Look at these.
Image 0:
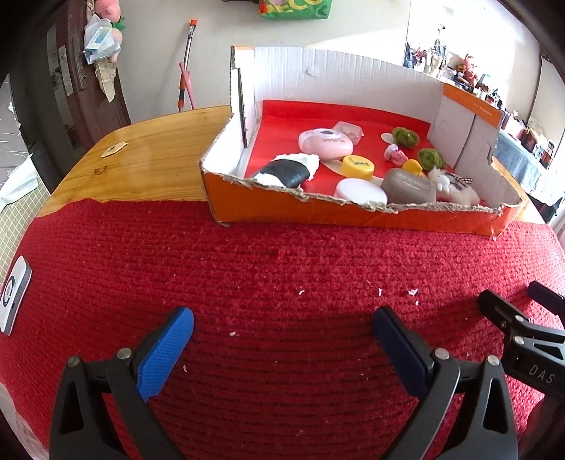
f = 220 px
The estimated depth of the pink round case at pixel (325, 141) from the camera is 18.6 cm.
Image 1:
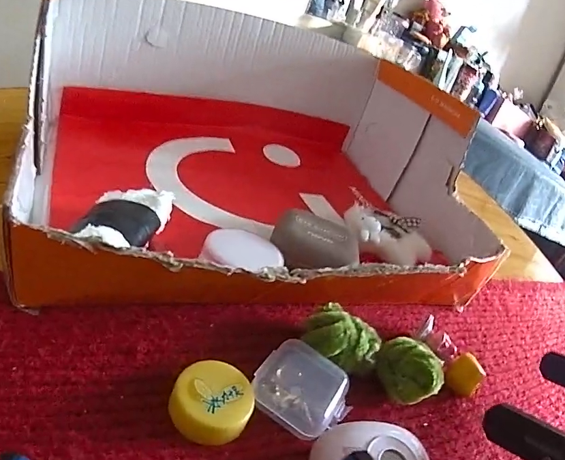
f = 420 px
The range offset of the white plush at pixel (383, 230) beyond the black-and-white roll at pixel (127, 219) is 9.1 cm.
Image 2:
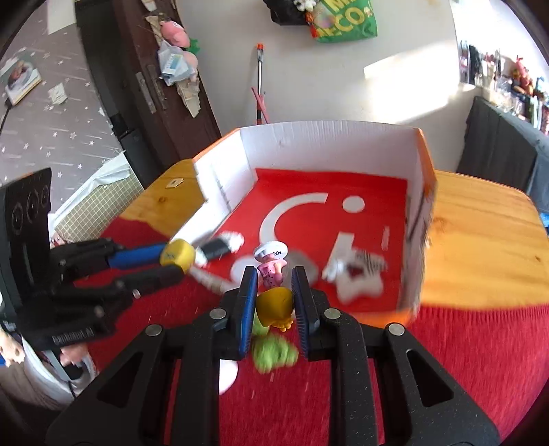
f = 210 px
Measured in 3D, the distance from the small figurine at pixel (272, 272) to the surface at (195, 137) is 138.4 cm.
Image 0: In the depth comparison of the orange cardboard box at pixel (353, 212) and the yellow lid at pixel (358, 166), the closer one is the orange cardboard box.
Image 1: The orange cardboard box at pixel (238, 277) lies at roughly 16.6 cm from the camera.
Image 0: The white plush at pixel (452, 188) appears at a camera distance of 15.7 cm.
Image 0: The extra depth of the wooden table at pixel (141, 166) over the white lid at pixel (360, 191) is 5.9 cm.
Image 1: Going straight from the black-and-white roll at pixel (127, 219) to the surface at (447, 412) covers 18.5 cm.
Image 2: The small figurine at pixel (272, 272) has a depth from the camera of 12.2 cm.
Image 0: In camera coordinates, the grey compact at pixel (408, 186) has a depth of 14.8 cm.
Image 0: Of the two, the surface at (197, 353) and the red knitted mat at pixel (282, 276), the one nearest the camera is the surface at (197, 353).
